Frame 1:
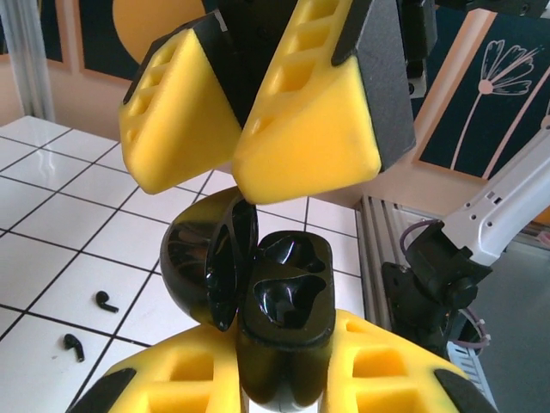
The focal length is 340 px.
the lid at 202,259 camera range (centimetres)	6.6
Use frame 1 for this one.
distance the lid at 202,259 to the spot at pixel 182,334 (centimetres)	2.1
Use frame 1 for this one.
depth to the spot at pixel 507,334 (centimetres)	51.4
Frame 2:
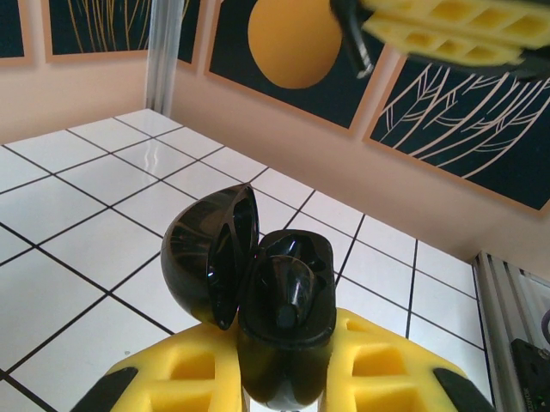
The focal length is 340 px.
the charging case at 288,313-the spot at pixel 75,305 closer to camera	charging case at 288,313
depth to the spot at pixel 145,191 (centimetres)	48.8
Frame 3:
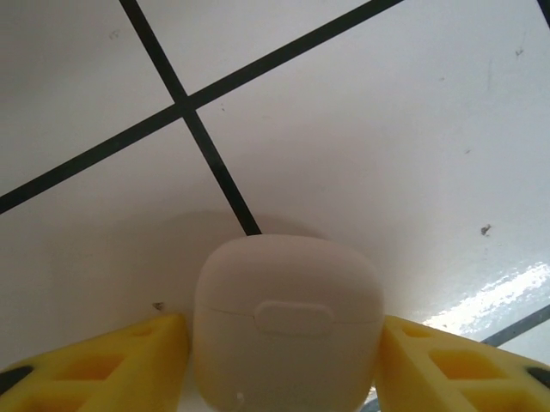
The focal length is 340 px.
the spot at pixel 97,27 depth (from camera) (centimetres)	8.7
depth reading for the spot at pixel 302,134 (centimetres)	9.2
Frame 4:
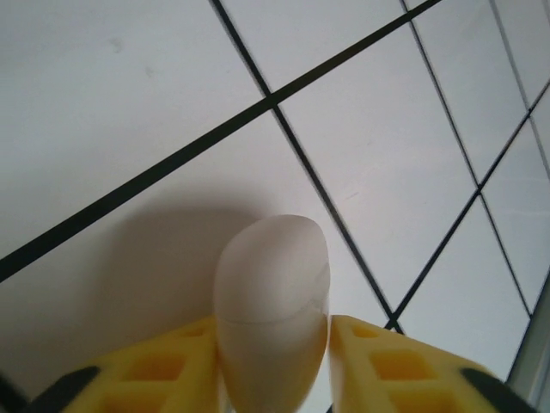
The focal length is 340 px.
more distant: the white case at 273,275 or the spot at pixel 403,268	spot at pixel 403,268
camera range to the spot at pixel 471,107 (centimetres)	19.1
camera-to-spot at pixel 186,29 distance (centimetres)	9.8
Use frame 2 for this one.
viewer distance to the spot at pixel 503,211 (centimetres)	59.1
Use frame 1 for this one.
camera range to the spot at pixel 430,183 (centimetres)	71.8
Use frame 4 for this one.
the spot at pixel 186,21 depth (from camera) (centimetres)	9.8
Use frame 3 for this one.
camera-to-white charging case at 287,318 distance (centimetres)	7.3
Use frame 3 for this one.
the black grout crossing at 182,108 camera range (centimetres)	9.0
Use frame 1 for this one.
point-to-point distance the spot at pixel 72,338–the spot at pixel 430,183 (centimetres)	68.1
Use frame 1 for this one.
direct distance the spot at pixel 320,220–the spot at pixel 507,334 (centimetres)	34.2
